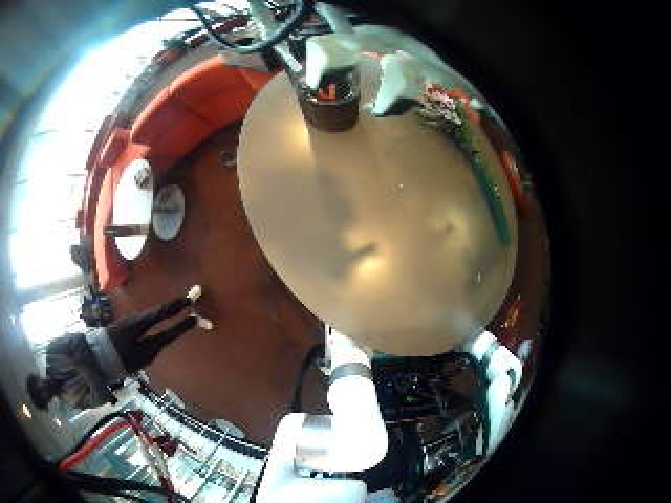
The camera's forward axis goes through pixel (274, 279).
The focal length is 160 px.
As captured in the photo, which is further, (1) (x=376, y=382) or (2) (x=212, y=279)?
(2) (x=212, y=279)

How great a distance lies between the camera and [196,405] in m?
2.233

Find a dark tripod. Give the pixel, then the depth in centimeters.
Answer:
(137,332), 80.8 centimeters

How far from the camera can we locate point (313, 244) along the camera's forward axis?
297 mm

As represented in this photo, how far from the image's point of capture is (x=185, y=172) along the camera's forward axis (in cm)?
122.6

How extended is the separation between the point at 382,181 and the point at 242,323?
1.377 metres

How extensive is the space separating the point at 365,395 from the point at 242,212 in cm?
124.1

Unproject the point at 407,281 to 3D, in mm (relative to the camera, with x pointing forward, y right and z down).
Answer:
(248, 267, 5)

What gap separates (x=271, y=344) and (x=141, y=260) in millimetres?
2006

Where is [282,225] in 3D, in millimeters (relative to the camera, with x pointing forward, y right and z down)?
(309, 20, -110)

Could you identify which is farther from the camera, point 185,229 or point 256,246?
point 185,229

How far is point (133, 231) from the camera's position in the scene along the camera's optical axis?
90.9 cm

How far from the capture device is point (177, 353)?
6.263 feet

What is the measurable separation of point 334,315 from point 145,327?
46.88 inches

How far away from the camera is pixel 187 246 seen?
1.391 m

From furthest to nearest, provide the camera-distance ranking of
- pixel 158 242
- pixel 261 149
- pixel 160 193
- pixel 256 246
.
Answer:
1. pixel 158 242
2. pixel 160 193
3. pixel 256 246
4. pixel 261 149

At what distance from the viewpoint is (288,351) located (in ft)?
4.213

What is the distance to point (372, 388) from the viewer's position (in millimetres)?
212
